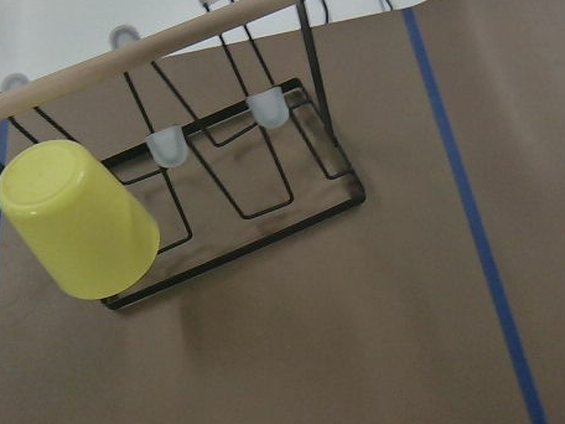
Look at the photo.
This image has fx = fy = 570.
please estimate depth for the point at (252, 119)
Around 20.1 in
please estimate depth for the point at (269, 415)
Around 16.1 in
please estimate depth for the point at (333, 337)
Around 16.7 in
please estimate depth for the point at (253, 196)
Around 18.8 in
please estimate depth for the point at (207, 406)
Around 16.5 in
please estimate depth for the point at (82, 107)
Around 21.8 in
